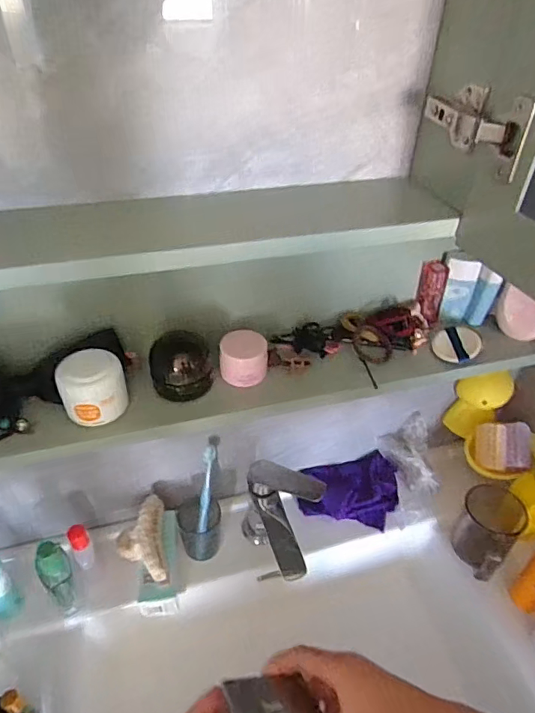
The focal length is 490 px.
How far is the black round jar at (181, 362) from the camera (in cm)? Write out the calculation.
Edges: (181, 329), (181, 402)
Actual size ≈ 7.4 cm
Size in the image = 402 - 329 = 73 px
Distance = focal length × actual size / size in the image = 490 × 7.4 / 73 = 49.7 cm
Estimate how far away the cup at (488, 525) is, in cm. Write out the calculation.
Edges: (508, 485), (460, 560)
Actual size ≈ 13.2 cm
Size in the image = √((508 - 460)² + (560 - 485)²) = 89 px
Distance = focal length × actual size / size in the image = 490 × 13.2 / 89 = 72.7 cm
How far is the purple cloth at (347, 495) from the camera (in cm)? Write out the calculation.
Edges: (297, 499), (399, 499)
Actual size ≈ 16.5 cm
Size in the image = 399 - 297 = 102 px
Distance = focal length × actual size / size in the image = 490 × 16.5 / 102 = 79.3 cm
